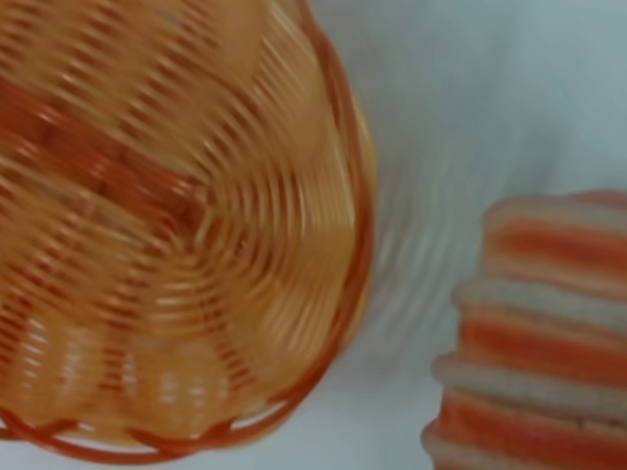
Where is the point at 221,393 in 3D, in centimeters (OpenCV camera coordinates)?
(-2.2, 3.7, 21.4)

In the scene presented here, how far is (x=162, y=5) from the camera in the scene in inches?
9.13

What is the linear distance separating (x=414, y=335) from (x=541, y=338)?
49 mm

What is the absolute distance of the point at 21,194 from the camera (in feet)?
0.799

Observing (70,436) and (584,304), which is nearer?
(584,304)

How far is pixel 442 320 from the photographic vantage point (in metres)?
0.227

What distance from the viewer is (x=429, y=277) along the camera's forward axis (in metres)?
0.227

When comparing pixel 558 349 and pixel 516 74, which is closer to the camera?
pixel 558 349

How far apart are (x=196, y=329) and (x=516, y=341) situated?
8.6cm

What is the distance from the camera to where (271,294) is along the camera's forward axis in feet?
0.739

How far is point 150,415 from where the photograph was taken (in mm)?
213

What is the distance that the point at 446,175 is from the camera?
0.744 ft

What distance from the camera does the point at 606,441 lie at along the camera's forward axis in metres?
0.179

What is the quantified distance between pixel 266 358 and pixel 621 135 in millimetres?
102

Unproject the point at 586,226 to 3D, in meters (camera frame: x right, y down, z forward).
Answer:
(0.057, -0.002, 0.187)

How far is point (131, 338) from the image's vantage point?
233 mm

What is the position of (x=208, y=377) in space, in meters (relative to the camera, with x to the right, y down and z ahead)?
(-0.026, 0.035, 0.221)

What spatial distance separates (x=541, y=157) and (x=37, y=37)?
13.7 cm

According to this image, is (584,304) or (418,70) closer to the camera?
(584,304)

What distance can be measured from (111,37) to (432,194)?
94 mm

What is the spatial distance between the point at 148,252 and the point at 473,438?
9.8 centimetres
